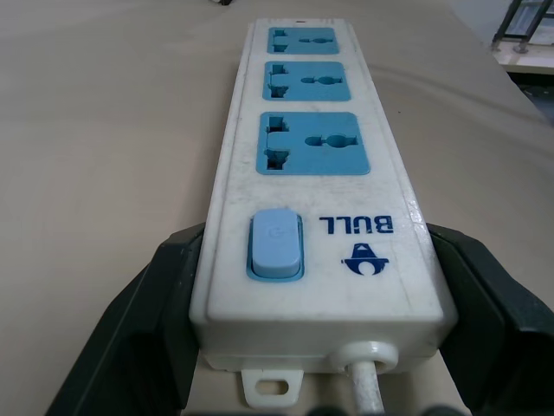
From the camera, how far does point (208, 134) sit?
0.543 feet

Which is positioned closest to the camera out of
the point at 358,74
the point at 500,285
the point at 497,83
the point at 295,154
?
the point at 500,285

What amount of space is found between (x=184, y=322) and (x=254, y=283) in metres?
0.016

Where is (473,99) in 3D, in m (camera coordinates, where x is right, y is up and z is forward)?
(0.118, 0.067, 0.204)

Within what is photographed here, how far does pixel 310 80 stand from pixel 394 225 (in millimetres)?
82

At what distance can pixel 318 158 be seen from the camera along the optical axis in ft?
0.334

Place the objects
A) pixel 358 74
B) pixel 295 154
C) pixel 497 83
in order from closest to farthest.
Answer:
pixel 295 154, pixel 358 74, pixel 497 83

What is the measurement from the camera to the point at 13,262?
111mm

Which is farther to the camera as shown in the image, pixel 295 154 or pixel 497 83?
pixel 497 83

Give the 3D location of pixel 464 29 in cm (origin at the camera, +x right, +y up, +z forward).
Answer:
(15.6, 15.1, 28.2)

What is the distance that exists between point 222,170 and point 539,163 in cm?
15.9

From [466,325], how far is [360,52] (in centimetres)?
13.5

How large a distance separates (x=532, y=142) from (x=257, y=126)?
0.155 m

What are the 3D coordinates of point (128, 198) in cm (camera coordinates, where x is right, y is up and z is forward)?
(-5.9, 0.4, 13.5)

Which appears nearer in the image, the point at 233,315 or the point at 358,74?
the point at 233,315

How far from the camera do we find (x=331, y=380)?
0.289 ft

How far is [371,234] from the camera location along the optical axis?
82 mm

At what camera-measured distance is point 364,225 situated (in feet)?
0.276

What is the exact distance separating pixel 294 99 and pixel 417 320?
8.9 centimetres

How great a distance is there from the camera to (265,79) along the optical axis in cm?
13.8

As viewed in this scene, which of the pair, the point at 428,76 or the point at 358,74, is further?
the point at 428,76

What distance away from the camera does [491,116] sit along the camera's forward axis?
19.3cm

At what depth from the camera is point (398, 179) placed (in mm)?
96
